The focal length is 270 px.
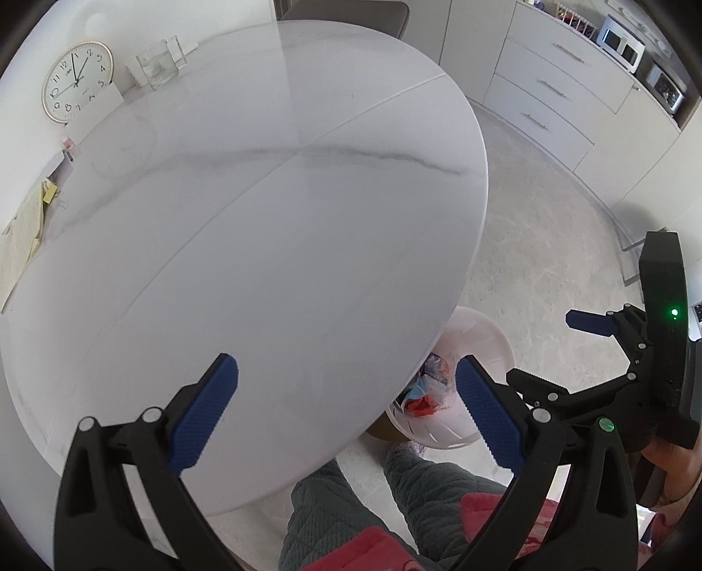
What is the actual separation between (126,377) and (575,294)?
1.614 m

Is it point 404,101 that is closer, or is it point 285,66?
point 404,101

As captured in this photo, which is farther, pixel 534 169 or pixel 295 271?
pixel 534 169

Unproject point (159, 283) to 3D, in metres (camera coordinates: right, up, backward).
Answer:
(-0.196, 0.003, -0.235)

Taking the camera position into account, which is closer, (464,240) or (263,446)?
(263,446)

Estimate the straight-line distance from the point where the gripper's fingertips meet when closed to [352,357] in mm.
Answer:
84

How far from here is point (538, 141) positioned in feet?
4.313

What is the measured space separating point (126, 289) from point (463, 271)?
14.25 inches

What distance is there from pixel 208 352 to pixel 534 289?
1267 mm

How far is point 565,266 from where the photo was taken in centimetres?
105.7

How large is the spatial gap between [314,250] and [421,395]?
0.464 meters

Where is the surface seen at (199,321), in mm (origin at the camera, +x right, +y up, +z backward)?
(-136, -32, -222)

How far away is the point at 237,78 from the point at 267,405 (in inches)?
21.62

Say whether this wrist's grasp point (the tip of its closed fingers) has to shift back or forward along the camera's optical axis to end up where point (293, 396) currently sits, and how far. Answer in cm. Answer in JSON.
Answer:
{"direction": "forward", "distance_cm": 7.1}

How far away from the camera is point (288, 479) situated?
17.6cm

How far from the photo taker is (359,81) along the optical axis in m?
0.350

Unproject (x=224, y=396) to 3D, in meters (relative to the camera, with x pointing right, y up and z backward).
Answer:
(-0.050, -0.046, -0.097)

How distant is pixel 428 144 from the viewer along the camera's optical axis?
0.959ft

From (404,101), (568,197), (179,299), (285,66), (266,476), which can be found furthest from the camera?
(568,197)

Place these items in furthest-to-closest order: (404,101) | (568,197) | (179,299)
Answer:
1. (568,197)
2. (404,101)
3. (179,299)

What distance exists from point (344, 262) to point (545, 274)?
4.103 feet

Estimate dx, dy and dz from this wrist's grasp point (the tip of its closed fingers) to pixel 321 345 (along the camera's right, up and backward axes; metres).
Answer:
(-0.020, -0.013, -0.085)

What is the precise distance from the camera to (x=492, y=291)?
3.338 feet

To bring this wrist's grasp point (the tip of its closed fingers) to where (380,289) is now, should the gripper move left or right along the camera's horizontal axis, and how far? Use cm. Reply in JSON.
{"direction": "right", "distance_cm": 2.9}

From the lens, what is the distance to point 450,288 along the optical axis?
0.230 m

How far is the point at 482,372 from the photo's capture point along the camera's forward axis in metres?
0.093

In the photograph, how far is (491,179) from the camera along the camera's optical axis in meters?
1.231
